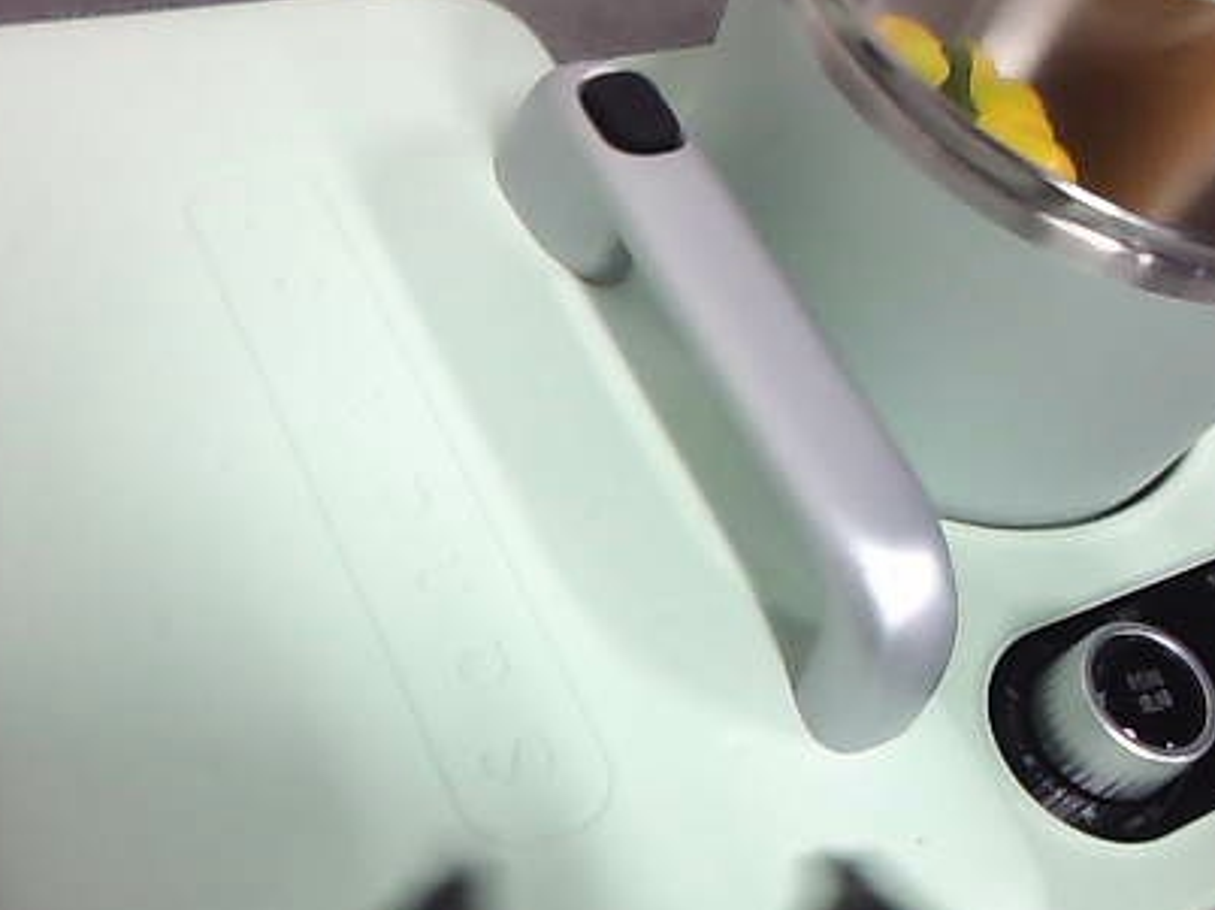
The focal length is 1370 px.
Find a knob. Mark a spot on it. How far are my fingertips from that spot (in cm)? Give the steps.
Where the fingertips would meet: pixel (665, 899), depth: about 12.3 cm
Knob: pixel (1125, 705), depth: about 28.0 cm
Ahead = object depth - fingertip depth = 28.0 - 12.3 = 15.7 cm
Right of the fingertips: about 9.5 cm
Down from the fingertips: about -0.2 cm
Distance = sqrt(ahead^2 + right^2 + down^2) = sqrt(15.7^2 + 9.5^2 + (-0.2)^2) = 18.4 cm
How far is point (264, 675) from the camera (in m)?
0.222
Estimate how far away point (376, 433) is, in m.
0.250
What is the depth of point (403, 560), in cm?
23.9
